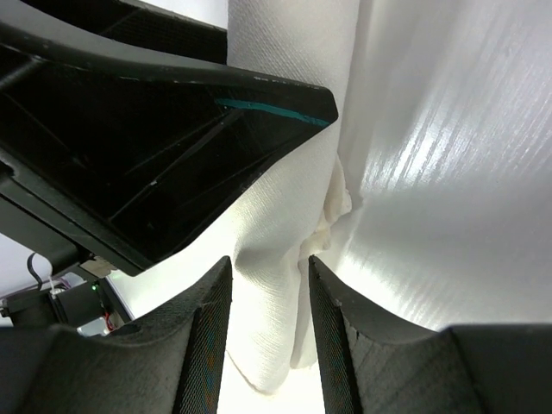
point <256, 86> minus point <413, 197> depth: -3.0 centimeters.
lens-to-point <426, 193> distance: 12.2 centimeters.
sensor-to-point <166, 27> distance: 12.2 centimeters.
